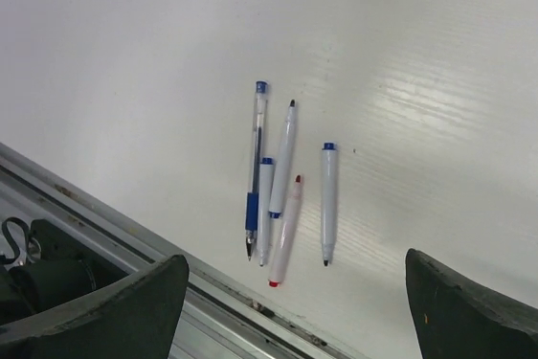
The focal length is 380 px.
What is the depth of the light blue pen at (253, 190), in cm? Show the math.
Real size ≈ 13.5 cm
Opposite edges: (248, 257), (262, 82)
Size in the image = √((262 − 248)² + (257 − 82)²) = 176 px
Depth = focal length × real size / size in the image = 380 × 13.5 / 176 = 29.1 cm
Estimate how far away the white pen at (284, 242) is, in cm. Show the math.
Real size ≈ 8.7 cm
Opposite edges: (274, 286), (300, 177)
Size in the image = √((300 − 274)² + (286 − 177)²) = 112 px
Depth = focal length × real size / size in the image = 380 × 8.7 / 112 = 29.5 cm
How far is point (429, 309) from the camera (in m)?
0.120
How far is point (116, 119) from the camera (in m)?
0.358
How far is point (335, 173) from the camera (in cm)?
26.7
